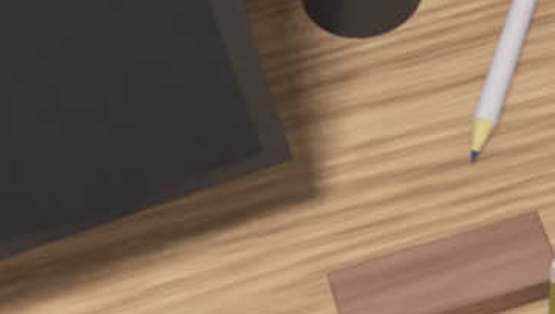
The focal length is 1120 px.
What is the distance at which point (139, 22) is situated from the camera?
32.1 centimetres

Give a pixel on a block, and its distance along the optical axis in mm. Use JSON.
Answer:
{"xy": [442, 283], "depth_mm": 430}

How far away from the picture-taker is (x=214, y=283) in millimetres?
470

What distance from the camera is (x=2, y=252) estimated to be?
1.305 feet

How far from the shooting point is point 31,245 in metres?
0.399

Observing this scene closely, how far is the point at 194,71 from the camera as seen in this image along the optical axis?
34.5 centimetres

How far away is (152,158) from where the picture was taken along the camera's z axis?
0.376m

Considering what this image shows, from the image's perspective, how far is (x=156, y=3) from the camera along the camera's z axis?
317mm

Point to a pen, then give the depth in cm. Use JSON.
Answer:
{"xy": [512, 36], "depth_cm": 49.5}
